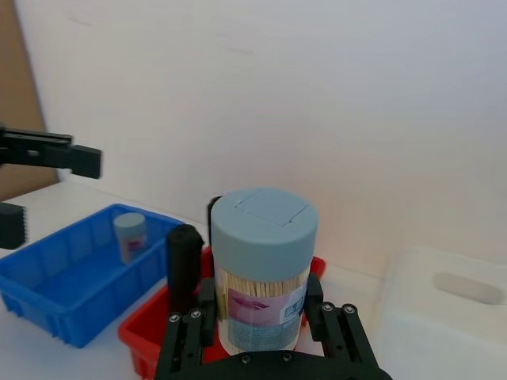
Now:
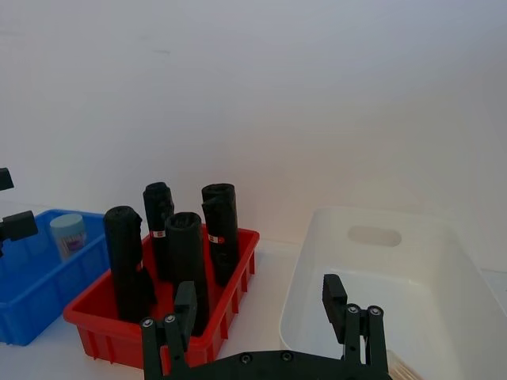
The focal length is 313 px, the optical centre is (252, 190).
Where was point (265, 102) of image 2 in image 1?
[350, 116]
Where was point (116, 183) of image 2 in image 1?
[179, 182]
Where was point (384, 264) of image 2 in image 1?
[476, 324]
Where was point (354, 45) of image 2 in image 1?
[475, 56]
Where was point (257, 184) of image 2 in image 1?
[327, 204]
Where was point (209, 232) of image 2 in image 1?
hidden
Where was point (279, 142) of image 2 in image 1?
[360, 162]
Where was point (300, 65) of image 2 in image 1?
[399, 77]
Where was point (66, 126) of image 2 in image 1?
[138, 120]
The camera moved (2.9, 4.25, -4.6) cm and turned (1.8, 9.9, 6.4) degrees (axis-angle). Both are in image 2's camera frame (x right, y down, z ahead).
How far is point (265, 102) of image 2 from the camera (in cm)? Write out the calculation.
Same point in image 1: (350, 116)
Lens distortion: small
Without the rotation = (350, 116) rotated by (-1.8, -9.9, -6.4) degrees = (285, 122)
Disparity in x = 285 - 265 = 20 px
Pixels from centre = 285 - 252 = 33 px
Depth = (focal length * move right - pixels from centre * move ahead) / disparity = (313 * 2.9 - 33 * (-4.6)) / 20 = (907.7 - (-151.8)) / 20 = 1059.5 / 20 = 53.0 cm
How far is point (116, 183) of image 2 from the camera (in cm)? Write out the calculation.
Same point in image 1: (179, 182)
Lens distortion: small
Without the rotation = (179, 182) rotated by (-1.8, -9.9, -6.4) degrees = (119, 203)
Disparity in y = 203 - 183 = 20 px
Pixels from centre = 203 - 190 = 13 px
Depth = (focal length * move down - pixels from centre * move ahead) / disparity = (313 * 4.25 - 13 * (-4.6)) / 20 = (1330.25 - (-59.8)) / 20 = 1390.05 / 20 = 69.5 cm
